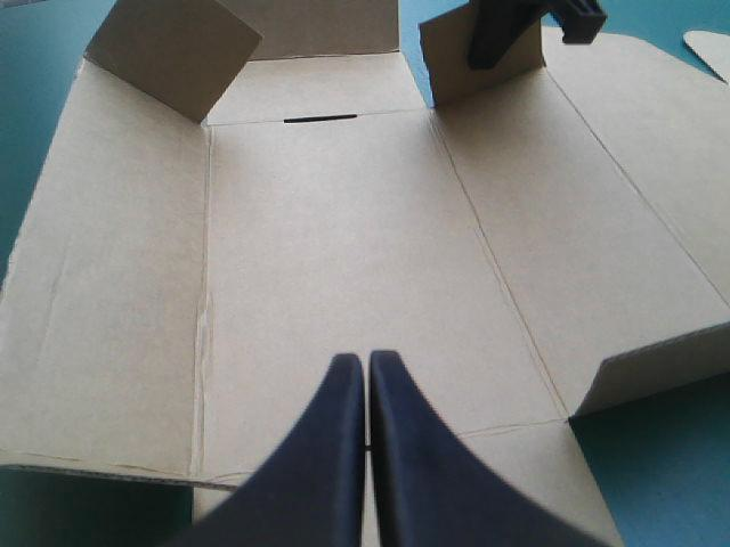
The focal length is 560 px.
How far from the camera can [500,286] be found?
345 mm

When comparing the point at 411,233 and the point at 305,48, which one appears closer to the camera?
the point at 411,233

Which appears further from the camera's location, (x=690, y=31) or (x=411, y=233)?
(x=690, y=31)

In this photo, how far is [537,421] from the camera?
11.20 inches

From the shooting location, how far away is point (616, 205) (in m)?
0.394

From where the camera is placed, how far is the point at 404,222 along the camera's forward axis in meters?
0.378

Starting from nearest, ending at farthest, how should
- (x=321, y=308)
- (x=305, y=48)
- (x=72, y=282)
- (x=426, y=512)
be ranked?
(x=426, y=512) → (x=72, y=282) → (x=321, y=308) → (x=305, y=48)

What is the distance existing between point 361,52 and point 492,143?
17.5cm

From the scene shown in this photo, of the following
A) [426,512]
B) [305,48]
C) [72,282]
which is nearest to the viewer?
[426,512]

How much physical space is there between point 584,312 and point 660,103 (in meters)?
0.254

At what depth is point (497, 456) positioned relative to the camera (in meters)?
0.272

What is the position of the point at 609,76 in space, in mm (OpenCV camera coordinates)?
(224, -152, 512)

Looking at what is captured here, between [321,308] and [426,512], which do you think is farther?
[321,308]

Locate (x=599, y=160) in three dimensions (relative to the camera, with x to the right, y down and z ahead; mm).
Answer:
(182, -65, 432)

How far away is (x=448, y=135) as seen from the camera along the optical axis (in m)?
0.447

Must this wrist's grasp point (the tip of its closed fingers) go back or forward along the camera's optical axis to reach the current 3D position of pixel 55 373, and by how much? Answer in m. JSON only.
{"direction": "forward", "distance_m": 0.100}

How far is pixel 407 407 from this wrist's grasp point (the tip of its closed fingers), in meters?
0.030

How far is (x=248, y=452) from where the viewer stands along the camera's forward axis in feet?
0.877

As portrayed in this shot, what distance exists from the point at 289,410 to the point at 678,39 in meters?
0.545

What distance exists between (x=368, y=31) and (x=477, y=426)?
38.1cm

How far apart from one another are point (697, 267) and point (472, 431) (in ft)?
0.629

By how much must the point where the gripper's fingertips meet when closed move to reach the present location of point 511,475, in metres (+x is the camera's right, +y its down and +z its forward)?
(0.069, 0.076, 0.145)

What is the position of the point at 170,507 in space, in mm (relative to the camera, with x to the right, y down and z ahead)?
(-85, 117, 254)

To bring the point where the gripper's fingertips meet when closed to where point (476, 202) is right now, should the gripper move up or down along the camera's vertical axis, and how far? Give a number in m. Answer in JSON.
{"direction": "up", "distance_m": 0.062}

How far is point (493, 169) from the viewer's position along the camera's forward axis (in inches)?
16.49

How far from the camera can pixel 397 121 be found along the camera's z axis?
459mm

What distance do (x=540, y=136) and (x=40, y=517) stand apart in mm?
402
